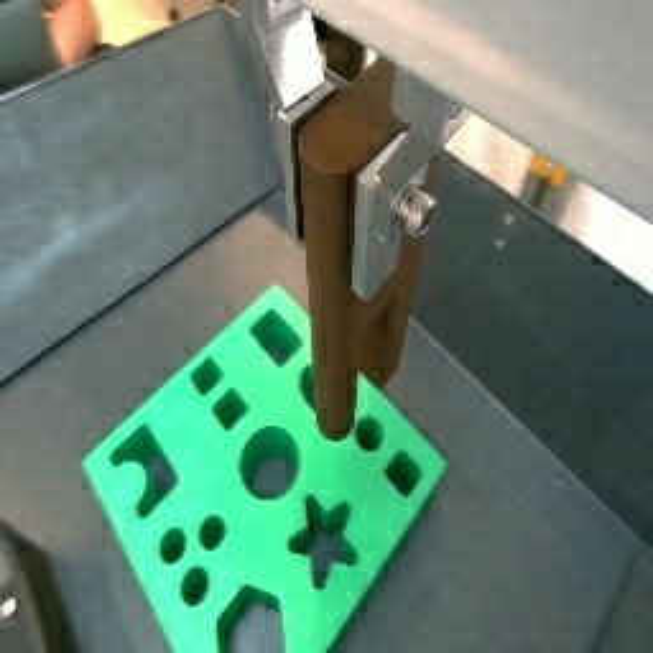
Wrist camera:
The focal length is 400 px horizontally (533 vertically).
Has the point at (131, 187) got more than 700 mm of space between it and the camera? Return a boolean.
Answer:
False
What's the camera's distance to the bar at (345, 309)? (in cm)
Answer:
About 15.3 cm.
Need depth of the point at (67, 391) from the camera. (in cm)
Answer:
About 43.6 cm.
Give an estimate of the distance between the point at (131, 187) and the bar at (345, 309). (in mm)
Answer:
About 446 mm.
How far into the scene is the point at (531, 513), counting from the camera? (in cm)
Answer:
About 37.4 cm.
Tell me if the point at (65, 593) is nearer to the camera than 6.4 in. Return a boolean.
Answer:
False
